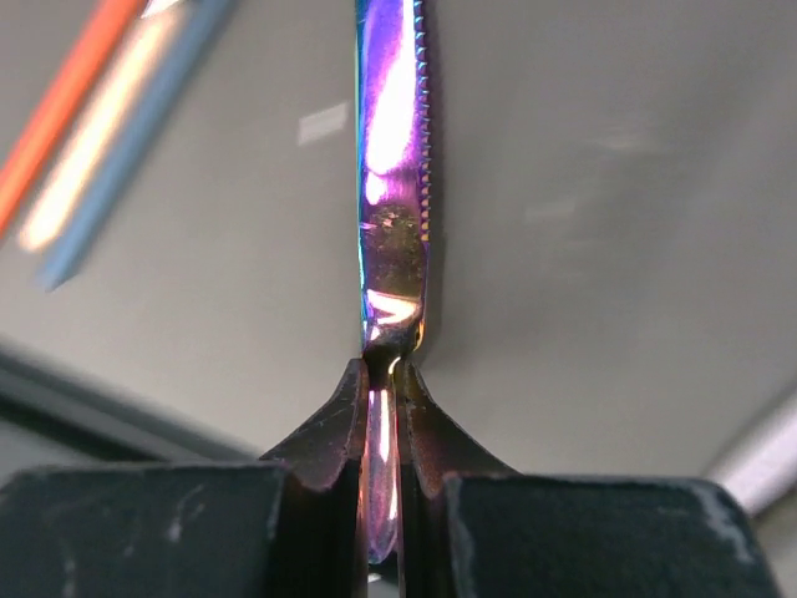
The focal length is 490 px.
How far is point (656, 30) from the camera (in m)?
0.105
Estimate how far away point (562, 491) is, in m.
0.033
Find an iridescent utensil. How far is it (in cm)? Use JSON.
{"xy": [391, 44], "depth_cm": 11.0}
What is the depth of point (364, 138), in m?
0.119
